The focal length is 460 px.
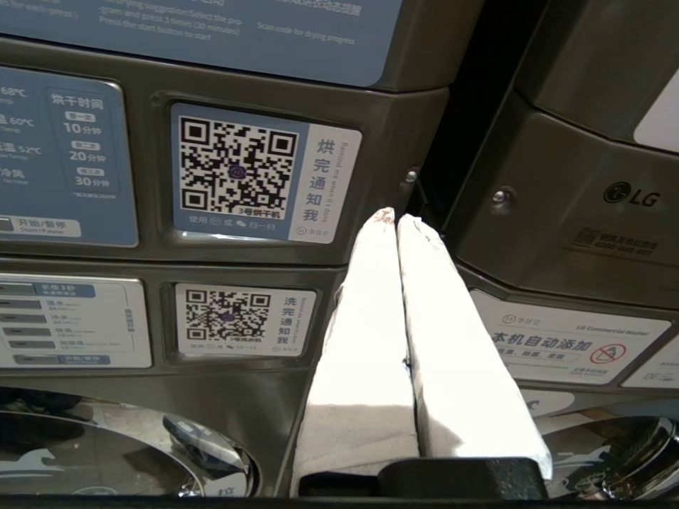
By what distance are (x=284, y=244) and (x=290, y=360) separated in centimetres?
14.3

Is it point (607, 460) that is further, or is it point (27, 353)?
point (607, 460)

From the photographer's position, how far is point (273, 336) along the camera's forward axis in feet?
1.249

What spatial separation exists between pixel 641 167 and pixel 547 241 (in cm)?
7.3

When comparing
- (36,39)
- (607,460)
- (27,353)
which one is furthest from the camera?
(607,460)

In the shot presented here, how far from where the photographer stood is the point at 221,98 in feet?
0.758

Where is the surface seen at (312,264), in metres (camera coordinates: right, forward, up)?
(-0.018, 0.323, -0.006)

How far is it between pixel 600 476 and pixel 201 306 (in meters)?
0.729

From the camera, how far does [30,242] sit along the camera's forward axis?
0.273 meters

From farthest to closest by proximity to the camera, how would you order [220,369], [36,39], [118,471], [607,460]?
[607,460], [118,471], [220,369], [36,39]

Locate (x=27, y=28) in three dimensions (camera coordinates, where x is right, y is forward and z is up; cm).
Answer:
(-13.0, 19.8, 9.4)

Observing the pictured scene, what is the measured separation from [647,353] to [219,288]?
0.397 m

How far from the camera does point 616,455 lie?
67.8 centimetres

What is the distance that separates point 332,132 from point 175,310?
18.2 centimetres

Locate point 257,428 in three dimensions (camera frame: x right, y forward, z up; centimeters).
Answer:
(-8.7, 49.4, -18.4)

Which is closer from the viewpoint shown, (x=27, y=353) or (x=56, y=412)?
(x=27, y=353)

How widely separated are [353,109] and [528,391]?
1.192 ft

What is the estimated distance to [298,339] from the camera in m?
0.386

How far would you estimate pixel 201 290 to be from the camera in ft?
1.082

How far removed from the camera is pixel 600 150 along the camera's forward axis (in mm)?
271

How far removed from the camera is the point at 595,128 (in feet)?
0.870

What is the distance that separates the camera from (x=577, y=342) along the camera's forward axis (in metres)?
0.409

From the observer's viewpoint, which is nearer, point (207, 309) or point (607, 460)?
point (207, 309)
